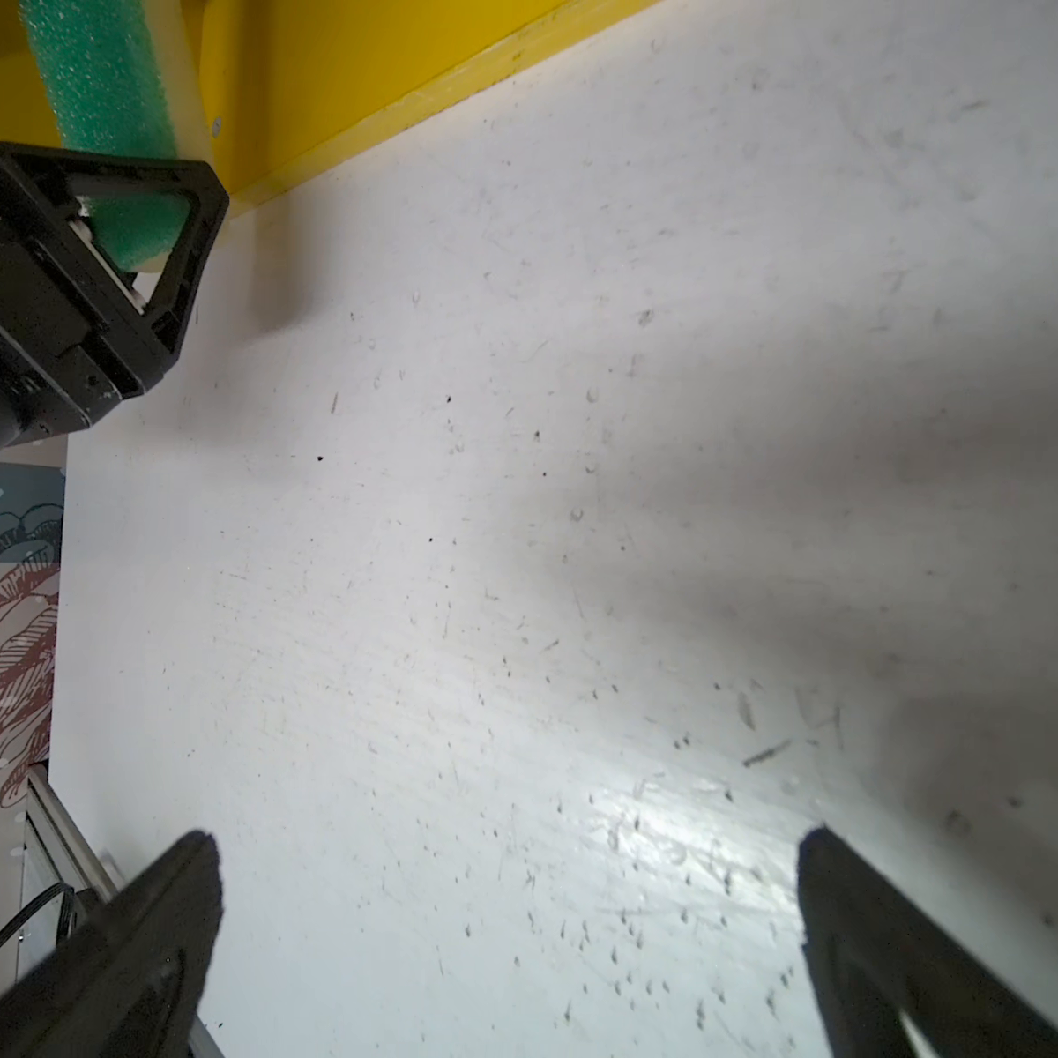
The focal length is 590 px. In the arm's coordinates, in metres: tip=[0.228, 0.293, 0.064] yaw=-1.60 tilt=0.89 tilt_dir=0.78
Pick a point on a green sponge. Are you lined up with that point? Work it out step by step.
Green sponge: at (109, 49)
Where the gripper would land if lowered straight down: (675, 781)
Gap right in the picture: about -0.166 m
Gap up in the picture: about 0.214 m
Picture right, in the arm's axes = (cos(yaw), sin(yaw)) = (cos(-1.60), sin(-1.60)) = (-0.029, -1.000)
Picture up, in the arm's axes = (-sin(yaw), cos(yaw)) = (1.000, -0.029)
Move = gap right * picture right + gap up * picture up = -0.166 * (-0.029, -1.000) + 0.214 * (1.000, -0.029) = (0.219, 0.160) m
Target = tip + move = (0.228, 0.293) + (0.219, 0.160) = (0.447, 0.453) m
Distance to move = sqrt(0.219^2 + 0.160^2) = 0.271 m
Lined up (within 0.02 m)? 0.271 >= 0.02, so no
